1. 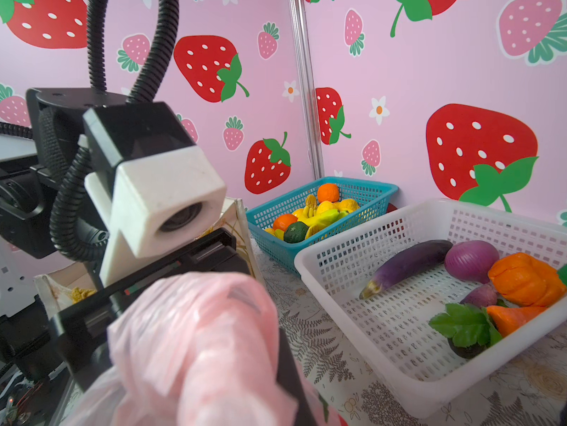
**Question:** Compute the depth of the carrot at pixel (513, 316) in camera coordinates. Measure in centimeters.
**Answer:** The depth is 29.1 centimeters.

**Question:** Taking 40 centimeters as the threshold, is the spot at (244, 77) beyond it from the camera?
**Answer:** yep

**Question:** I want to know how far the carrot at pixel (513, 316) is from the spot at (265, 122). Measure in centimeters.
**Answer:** roughly 71.2 centimeters

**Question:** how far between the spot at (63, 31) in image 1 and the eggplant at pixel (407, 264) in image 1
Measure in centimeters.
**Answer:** Best guess: 89.4 centimeters.

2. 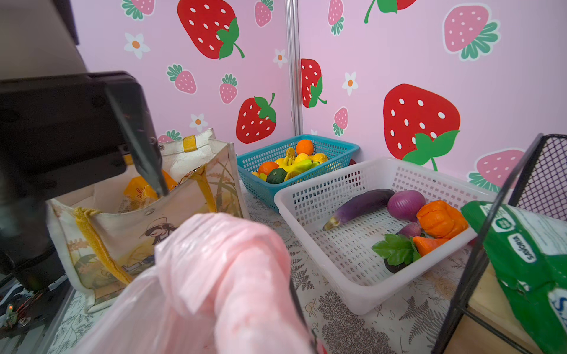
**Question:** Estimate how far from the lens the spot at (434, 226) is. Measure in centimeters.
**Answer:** It's roughly 37.5 centimeters from the lens.

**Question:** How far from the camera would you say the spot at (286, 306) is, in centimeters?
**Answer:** Its depth is about 7.0 centimeters.

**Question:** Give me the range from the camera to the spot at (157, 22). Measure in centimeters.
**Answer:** 58.8 centimeters from the camera.

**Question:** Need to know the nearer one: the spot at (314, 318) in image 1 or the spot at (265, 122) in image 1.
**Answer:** Looks like the spot at (314, 318) in image 1.

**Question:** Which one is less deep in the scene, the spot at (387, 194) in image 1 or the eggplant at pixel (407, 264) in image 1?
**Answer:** It's the eggplant at pixel (407, 264) in image 1.

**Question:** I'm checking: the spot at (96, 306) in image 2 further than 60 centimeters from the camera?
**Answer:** nope

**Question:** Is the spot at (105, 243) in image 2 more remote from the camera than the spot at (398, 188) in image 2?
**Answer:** nope

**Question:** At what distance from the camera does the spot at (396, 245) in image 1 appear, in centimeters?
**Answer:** Maybe 49.0 centimeters.

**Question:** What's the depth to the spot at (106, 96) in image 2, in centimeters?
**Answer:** 13.4 centimeters or so.

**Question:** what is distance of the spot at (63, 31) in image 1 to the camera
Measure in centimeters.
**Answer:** Somewhere near 52.4 centimeters.

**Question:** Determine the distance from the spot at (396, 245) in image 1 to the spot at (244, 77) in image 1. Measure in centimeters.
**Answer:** My estimate is 61.5 centimeters.

